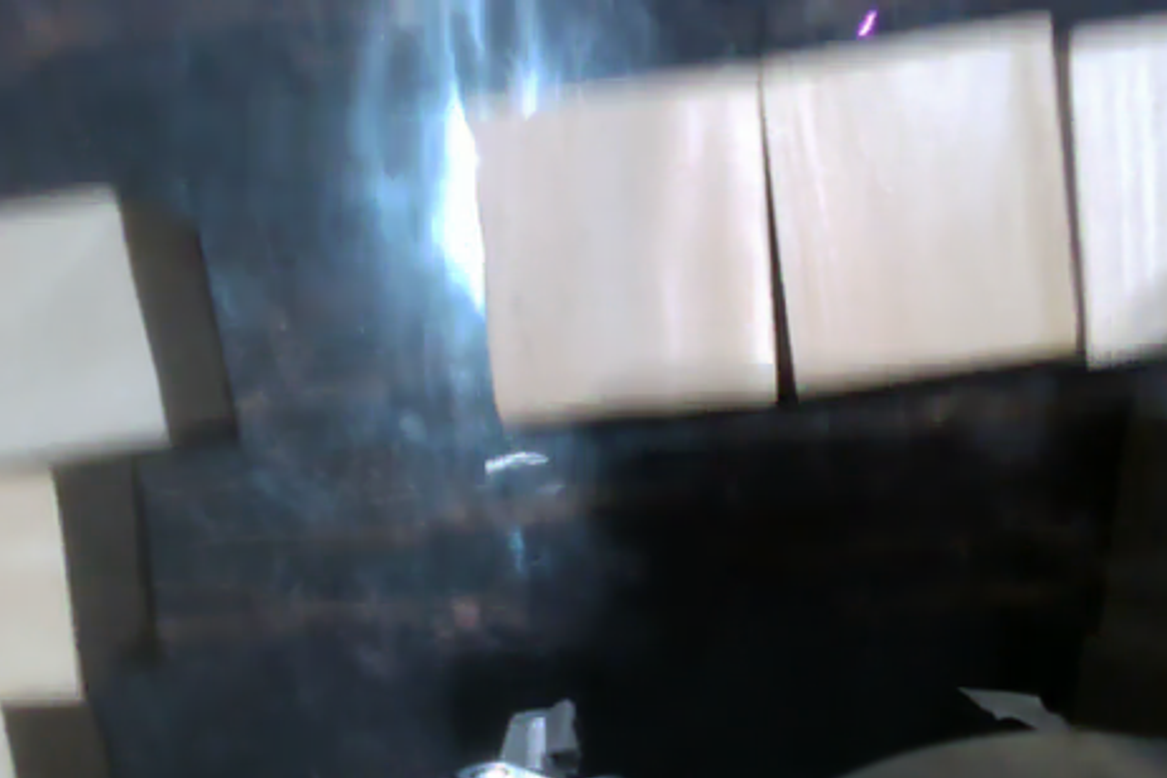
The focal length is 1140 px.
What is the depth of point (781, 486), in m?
0.295
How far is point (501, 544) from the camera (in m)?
0.297
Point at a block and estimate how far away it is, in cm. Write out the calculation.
Position in the image: (913, 125)
Opposite edges: (777, 221), (1065, 187)
Size in the image = sqrt((1065 - 777)^2 + (221 - 187)^2) = 290 px
Real size ≈ 5.7 cm
Distance from the camera = focal length * real size / size in the image = 1140 * 5.7 / 290 = 22.4 cm
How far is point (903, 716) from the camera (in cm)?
30.3
